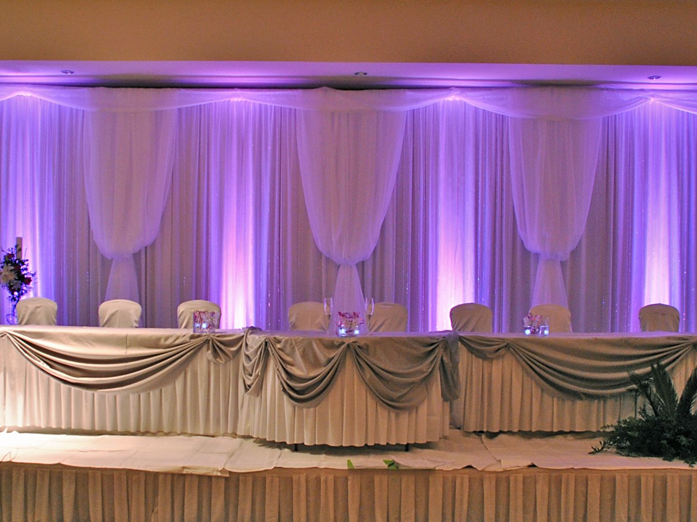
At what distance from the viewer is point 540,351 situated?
4378mm

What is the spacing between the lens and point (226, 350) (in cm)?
429

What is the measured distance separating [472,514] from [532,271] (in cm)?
389

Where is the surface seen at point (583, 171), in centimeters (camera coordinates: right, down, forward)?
(238, -90, 695)

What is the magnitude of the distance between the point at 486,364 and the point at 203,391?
6.00 ft

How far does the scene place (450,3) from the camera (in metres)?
6.07

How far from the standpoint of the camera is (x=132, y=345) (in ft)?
14.3

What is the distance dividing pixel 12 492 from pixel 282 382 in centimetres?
163

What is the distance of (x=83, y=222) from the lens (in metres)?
7.19

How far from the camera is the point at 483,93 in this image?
6.96 metres

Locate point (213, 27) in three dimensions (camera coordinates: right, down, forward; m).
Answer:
(-1.19, -2.05, 6.06)

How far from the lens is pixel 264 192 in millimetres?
7212

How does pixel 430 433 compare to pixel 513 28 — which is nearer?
pixel 430 433

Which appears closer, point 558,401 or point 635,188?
point 558,401

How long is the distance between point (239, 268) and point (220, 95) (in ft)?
5.85

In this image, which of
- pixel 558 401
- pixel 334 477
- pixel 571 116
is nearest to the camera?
pixel 334 477

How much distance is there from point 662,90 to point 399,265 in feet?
10.5

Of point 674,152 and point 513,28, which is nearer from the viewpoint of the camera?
point 513,28

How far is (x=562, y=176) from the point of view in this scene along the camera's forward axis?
695 centimetres

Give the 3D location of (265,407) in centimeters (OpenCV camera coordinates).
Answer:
(-50, 88, 410)

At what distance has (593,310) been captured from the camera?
7.18 metres

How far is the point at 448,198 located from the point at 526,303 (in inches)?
54.2

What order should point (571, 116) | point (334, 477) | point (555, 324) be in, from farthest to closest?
point (571, 116) → point (555, 324) → point (334, 477)
